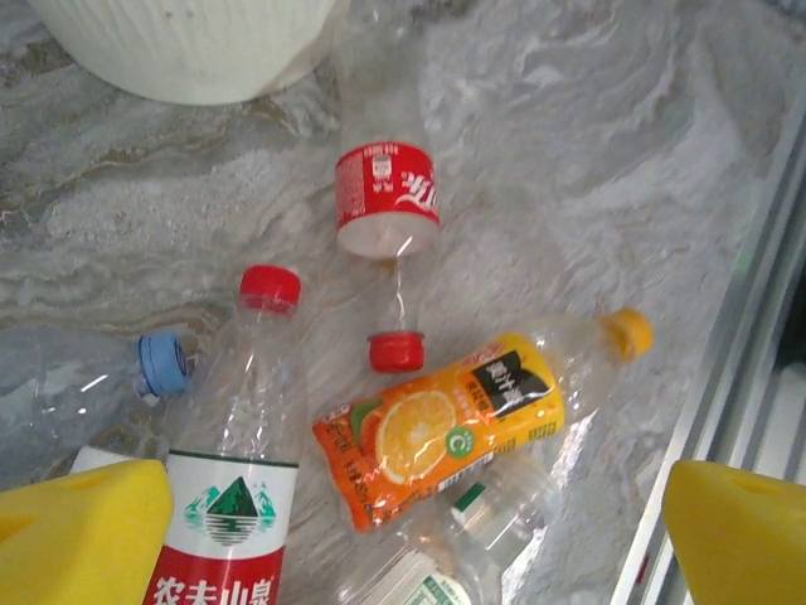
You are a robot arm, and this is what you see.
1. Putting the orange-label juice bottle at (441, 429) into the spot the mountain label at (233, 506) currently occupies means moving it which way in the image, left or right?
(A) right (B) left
(B) left
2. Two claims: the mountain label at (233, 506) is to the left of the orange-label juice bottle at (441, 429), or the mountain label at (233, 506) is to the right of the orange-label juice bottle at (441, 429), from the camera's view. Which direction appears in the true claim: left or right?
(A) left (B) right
(A) left
